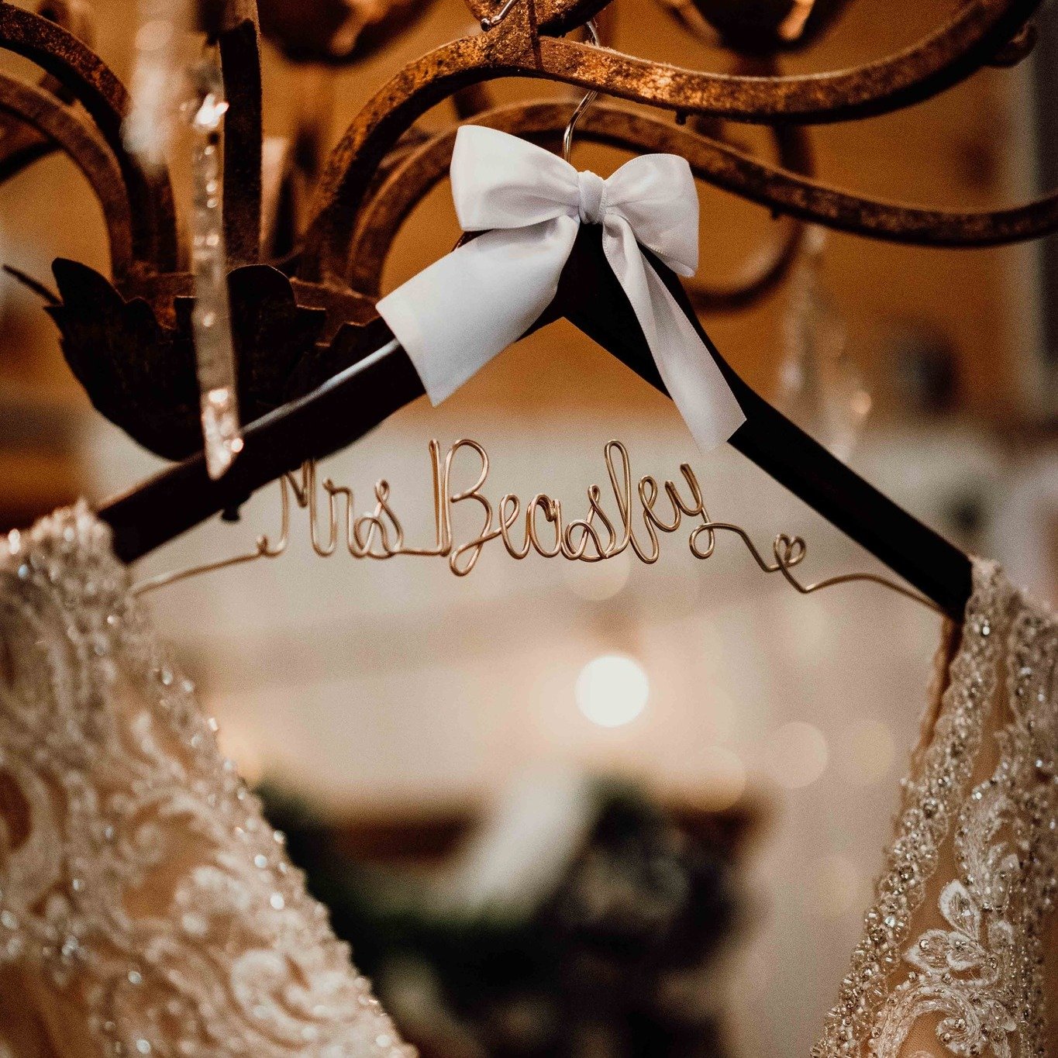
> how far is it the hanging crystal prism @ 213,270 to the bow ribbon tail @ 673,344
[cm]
20.1 centimetres.
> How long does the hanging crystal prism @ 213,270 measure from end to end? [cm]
14.7 centimetres.
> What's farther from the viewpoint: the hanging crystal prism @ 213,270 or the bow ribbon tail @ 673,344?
The bow ribbon tail.
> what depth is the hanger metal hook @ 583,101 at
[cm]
68.2 centimetres.
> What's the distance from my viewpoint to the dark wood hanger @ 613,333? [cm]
68.8 centimetres.
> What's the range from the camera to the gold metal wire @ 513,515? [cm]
64.6 centimetres.
